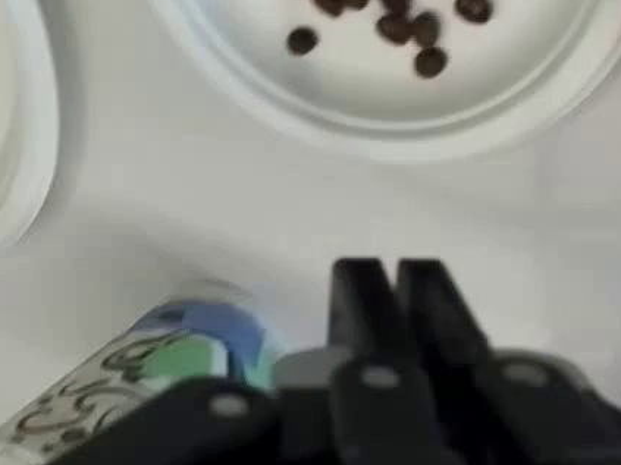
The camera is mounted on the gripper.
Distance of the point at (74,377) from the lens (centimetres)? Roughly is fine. About 35 centimetres from the camera.
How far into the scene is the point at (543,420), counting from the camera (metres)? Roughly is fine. Depth: 0.12 metres.
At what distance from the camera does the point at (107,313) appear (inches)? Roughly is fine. It's 17 inches away.
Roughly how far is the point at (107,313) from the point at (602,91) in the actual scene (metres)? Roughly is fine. About 0.22 metres apart.
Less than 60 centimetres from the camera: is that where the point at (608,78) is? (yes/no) yes
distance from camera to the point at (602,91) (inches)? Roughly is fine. 11 inches.
